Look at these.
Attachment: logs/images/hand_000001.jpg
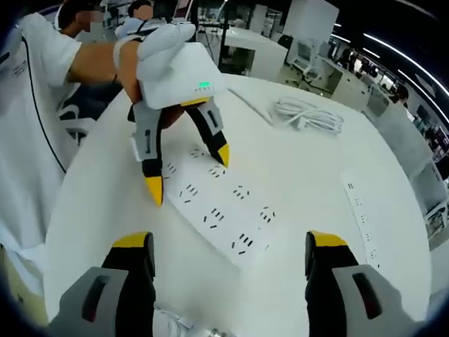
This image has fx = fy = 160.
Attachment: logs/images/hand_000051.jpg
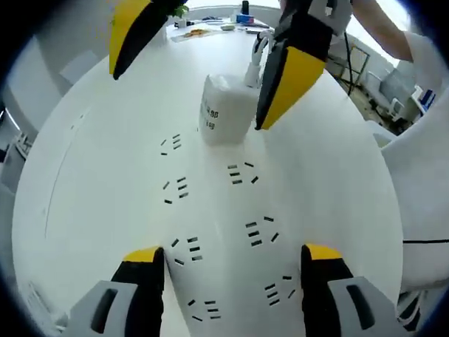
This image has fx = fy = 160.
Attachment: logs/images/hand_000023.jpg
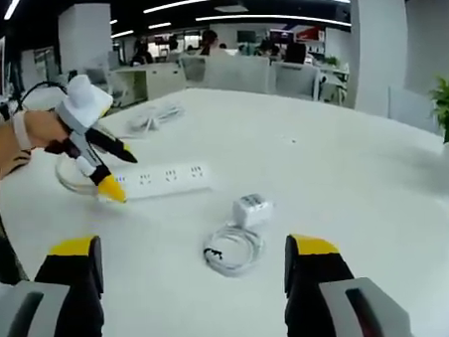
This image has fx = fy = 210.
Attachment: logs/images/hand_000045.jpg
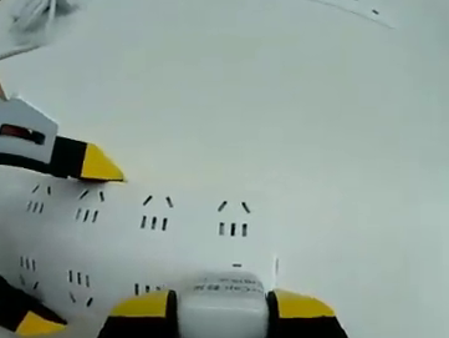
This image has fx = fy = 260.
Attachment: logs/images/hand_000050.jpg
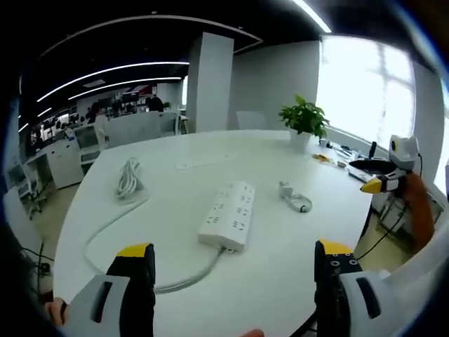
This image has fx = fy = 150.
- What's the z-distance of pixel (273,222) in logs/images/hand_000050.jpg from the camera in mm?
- Roughly 324 mm.
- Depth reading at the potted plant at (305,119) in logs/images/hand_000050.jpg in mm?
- Depth: 807 mm.
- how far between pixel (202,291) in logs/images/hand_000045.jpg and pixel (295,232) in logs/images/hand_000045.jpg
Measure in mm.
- Just about 94 mm.
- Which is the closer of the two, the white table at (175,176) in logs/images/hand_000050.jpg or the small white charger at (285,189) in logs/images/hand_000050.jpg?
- Closer: the small white charger
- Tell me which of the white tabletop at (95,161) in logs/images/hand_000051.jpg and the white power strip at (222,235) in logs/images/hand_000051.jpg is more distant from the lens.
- Looks like the white tabletop.
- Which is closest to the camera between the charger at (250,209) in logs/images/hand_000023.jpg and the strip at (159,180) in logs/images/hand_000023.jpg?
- It looks like the charger is nearer.
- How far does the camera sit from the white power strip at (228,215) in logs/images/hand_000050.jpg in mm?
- About 298 mm from the camera.
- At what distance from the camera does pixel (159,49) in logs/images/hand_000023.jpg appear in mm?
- It's roughly 4435 mm from the lens.
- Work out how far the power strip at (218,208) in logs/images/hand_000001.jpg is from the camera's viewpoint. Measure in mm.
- Roughly 194 mm from the viewpoint.
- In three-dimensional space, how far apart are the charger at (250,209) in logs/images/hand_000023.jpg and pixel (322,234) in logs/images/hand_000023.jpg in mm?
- About 119 mm apart.
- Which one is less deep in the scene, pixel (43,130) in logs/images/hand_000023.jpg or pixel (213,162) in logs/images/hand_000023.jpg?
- It's pixel (43,130) in logs/images/hand_000023.jpg.
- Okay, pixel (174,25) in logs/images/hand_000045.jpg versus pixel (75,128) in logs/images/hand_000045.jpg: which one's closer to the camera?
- Pixel (75,128) in logs/images/hand_000045.jpg sits closer.
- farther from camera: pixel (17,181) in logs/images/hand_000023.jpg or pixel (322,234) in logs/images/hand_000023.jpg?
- Pixel (17,181) in logs/images/hand_000023.jpg lies farther out.
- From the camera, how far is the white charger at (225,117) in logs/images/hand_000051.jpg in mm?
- Estimated at 106 mm.
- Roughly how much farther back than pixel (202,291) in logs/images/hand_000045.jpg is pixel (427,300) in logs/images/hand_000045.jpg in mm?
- It's 53 mm deeper.
